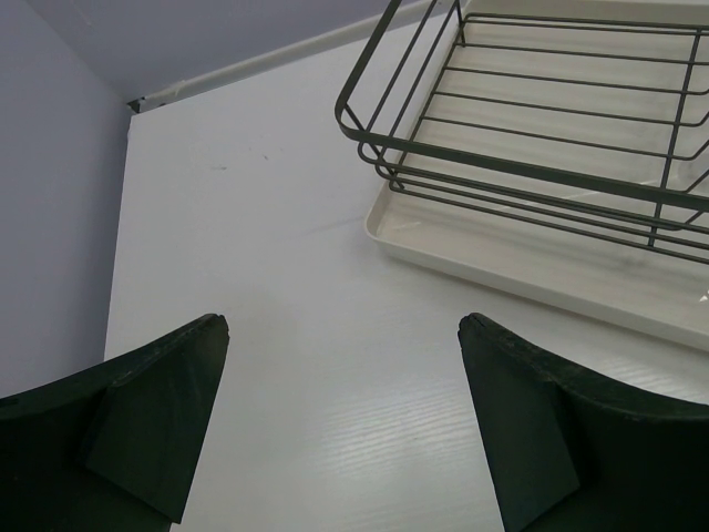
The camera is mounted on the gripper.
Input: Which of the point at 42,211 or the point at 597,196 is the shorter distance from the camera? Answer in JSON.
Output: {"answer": "point at 597,196"}
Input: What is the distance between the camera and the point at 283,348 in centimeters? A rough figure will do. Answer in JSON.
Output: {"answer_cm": 37}
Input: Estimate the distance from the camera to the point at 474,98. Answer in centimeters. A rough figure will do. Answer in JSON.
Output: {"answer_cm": 39}
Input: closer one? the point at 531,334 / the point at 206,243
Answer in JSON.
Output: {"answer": "point at 531,334"}
